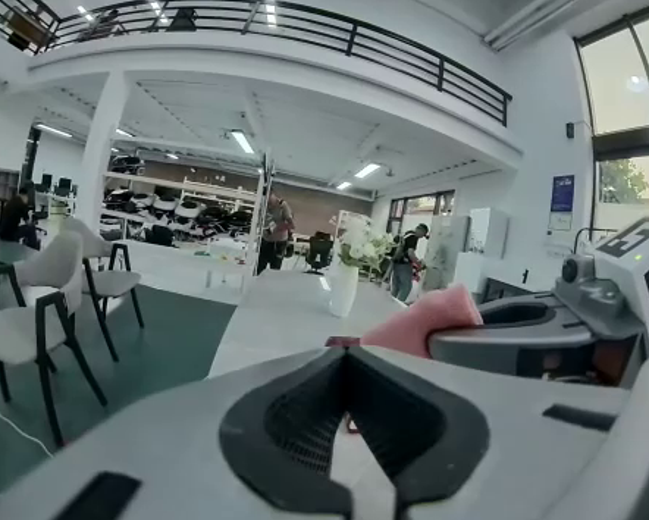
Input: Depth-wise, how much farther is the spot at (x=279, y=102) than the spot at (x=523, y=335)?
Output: approx. 8.7 feet
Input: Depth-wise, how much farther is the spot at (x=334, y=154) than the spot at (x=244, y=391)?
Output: approx. 14.1 feet
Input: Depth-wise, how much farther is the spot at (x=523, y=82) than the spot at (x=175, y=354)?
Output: approx. 2.1 feet
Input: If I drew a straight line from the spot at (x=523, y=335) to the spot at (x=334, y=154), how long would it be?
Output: approx. 15.9 feet
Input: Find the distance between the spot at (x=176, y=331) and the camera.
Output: approx. 5.5 feet
